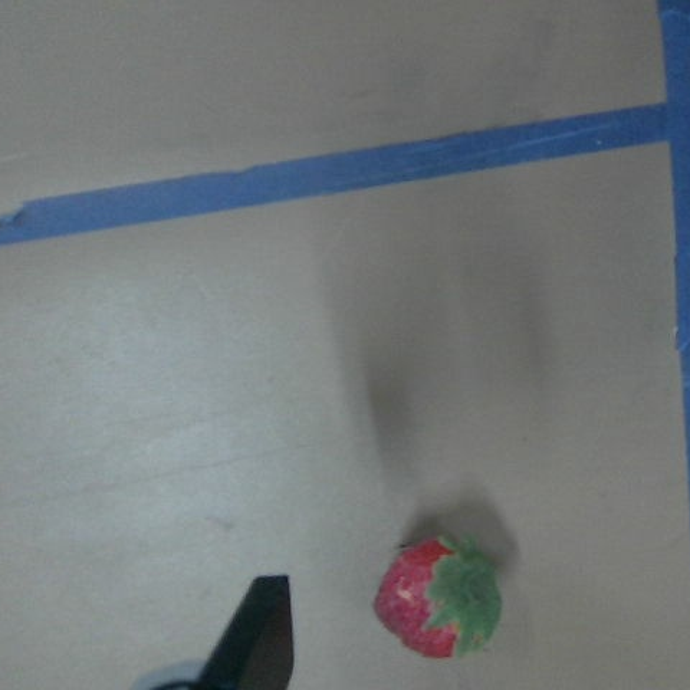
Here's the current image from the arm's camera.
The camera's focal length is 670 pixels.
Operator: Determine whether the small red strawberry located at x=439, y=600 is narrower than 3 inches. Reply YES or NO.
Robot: YES
